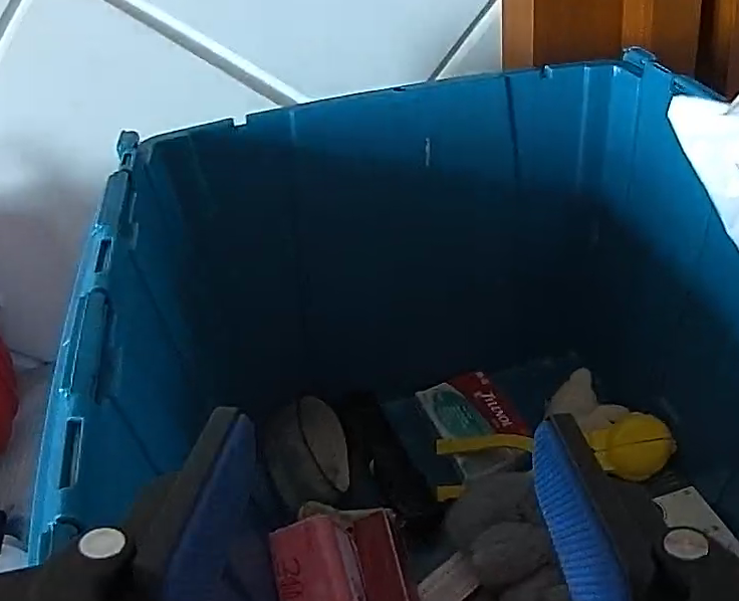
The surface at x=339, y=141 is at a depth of 424 millimetres.
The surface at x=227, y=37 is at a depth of 536 millimetres.
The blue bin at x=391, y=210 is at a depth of 461 millimetres.
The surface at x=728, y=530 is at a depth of 380 millimetres.
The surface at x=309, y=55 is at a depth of 577 millimetres.
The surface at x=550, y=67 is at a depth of 430 millimetres.
